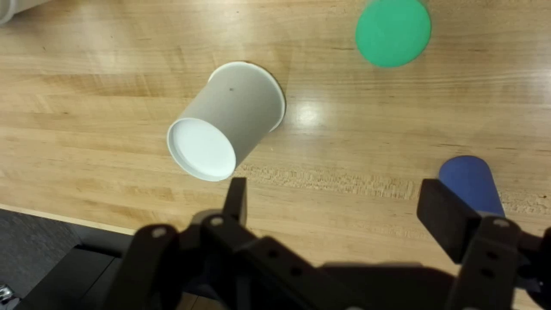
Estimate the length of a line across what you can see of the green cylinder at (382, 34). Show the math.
Actual size ≈ 3.7 cm
Edge pixels: (354, 34), (430, 34)
Size in pixels = 430 − 354 = 76 px
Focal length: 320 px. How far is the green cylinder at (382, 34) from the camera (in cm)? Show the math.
Distance = focal length × actual size ÷ size in pixels = 320 × 3.7 ÷ 76 = 15.6 cm
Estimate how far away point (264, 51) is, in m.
0.27
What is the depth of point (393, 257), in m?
0.35
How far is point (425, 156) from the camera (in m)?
0.28
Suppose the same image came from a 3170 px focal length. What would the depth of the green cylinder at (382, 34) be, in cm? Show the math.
Distance = focal length × actual size ÷ size in pixels = 3170 × 3.7 ÷ 76 = 154.3 cm
